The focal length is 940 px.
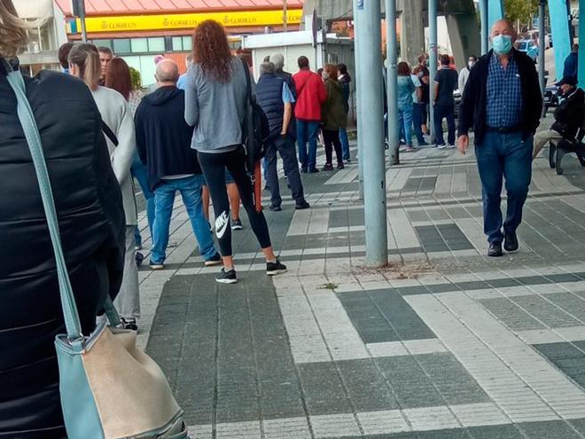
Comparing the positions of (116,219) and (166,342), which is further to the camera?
(166,342)

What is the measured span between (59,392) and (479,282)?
212 inches

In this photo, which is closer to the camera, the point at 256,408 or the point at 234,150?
the point at 256,408

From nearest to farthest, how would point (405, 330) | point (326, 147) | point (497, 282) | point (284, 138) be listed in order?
point (405, 330), point (497, 282), point (284, 138), point (326, 147)

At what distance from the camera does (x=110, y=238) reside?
6.87 feet

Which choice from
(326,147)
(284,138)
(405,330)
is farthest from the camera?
(326,147)

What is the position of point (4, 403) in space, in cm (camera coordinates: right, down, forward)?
(-59, 38, 193)

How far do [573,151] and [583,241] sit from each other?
5081 millimetres

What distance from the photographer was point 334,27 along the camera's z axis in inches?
1767

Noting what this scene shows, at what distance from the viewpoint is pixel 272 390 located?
4.82 metres

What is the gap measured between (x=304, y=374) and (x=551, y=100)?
24327mm

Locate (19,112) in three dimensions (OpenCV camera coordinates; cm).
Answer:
(-55, -22, 189)

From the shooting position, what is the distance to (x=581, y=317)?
19.0 ft

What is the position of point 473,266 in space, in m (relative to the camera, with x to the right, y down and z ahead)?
(1.47, 0.38, 7.62)

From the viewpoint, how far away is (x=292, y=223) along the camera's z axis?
10689 millimetres

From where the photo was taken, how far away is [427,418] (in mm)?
4300

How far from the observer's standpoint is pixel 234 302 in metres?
6.79

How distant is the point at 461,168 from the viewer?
49.3 ft

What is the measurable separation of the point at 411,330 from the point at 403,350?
0.43 metres

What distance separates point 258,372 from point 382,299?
1.76 metres

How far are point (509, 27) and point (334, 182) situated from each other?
715cm

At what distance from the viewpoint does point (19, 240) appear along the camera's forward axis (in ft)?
6.17

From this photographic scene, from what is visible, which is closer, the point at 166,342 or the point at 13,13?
the point at 13,13
